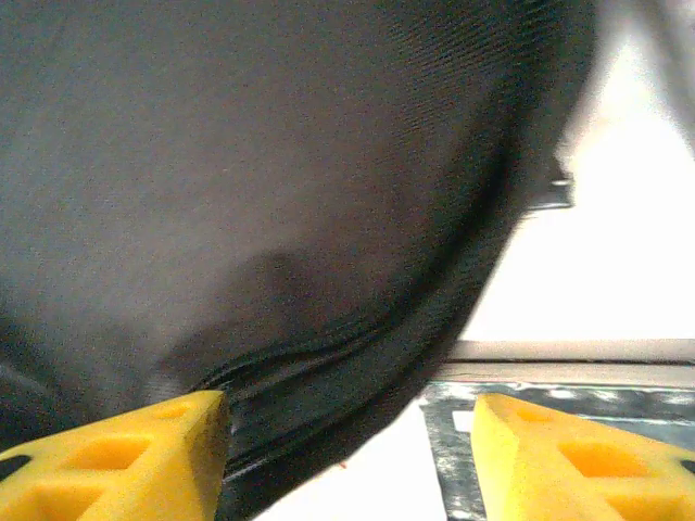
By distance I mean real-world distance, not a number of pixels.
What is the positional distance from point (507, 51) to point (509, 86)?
0.033 feet

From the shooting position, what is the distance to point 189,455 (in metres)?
0.074

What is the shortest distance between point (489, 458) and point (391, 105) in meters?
0.117

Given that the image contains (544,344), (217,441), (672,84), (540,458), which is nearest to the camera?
(540,458)

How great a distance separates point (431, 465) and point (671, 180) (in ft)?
0.547

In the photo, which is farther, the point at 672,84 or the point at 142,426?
the point at 672,84

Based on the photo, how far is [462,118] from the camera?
0.142m

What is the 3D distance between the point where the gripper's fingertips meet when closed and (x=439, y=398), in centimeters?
10.9

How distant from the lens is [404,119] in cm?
15.1

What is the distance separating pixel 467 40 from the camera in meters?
0.133

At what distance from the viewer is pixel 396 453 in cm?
22.7

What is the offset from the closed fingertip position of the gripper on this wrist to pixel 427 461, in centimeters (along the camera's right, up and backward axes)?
(4.1, -7.0, -12.5)

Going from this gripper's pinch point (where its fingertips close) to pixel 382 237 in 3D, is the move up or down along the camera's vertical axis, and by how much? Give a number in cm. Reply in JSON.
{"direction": "up", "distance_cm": 4.3}

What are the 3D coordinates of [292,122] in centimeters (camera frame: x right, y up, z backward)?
(-2.3, 5.9, -18.2)

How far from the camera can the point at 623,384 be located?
0.155m

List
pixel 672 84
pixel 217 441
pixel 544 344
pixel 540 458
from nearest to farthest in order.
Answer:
pixel 540 458, pixel 217 441, pixel 672 84, pixel 544 344

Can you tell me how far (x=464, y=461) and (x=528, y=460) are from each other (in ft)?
0.470

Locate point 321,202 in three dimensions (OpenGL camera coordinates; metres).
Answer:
(-0.009, 0.024, -0.173)

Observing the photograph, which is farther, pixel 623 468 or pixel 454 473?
pixel 454 473

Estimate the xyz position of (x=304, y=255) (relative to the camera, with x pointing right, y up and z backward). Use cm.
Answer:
(-1.7, 0.2, -17.8)

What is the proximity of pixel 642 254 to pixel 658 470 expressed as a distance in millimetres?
115

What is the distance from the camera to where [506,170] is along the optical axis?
0.141 metres

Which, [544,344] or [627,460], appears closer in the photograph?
[627,460]

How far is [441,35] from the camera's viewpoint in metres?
0.136

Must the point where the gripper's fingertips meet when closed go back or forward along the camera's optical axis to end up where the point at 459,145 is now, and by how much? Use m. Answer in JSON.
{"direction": "forward", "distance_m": 0.049}

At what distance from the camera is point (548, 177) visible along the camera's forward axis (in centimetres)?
14.5
